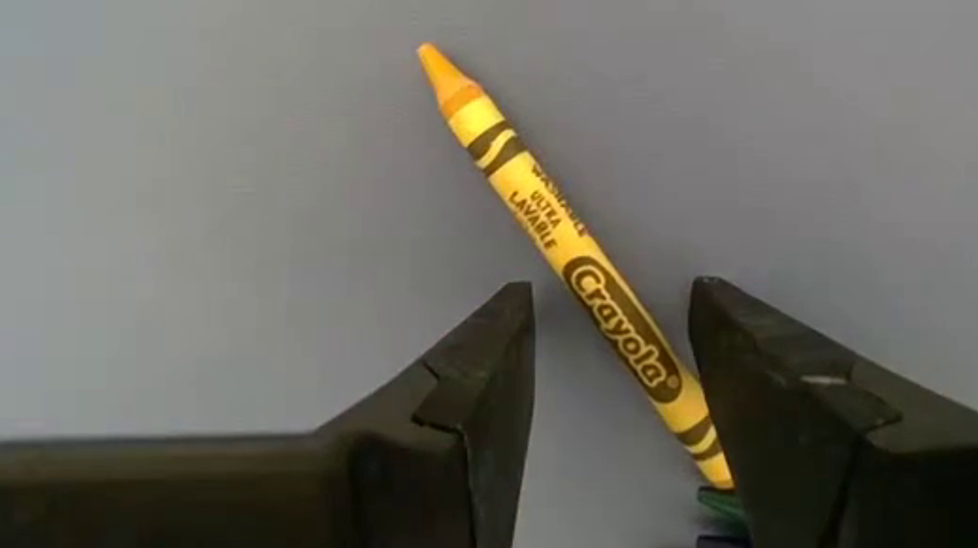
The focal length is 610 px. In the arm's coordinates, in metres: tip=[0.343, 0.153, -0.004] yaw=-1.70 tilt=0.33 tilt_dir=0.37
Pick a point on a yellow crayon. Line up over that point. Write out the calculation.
Yellow crayon: pixel (556, 238)
Going straight down, the gripper lands at: (616, 314)
Offset right in the image ~ -0.009 m
Offset up in the image ~ 0.014 m
Image right, in the arm's axes = (cos(yaw), sin(yaw)) = (cos(-1.70), sin(-1.70)) = (-0.129, -0.992)
Image up, in the arm's axes = (-sin(yaw), cos(yaw)) = (0.992, -0.129)
Move = offset right * image right + offset up * image up = -0.009 * (-0.129, -0.992) + 0.014 * (0.992, -0.129) = (0.015, 0.007) m
New position = tip + move = (0.343, 0.153) + (0.015, 0.007) = (0.358, 0.160) m
Distance to move = sqrt(0.015**2 + 0.007**2) = 0.017 m
Lined up before moving (within 0.02 m)? 0.017 < 0.02, so yes
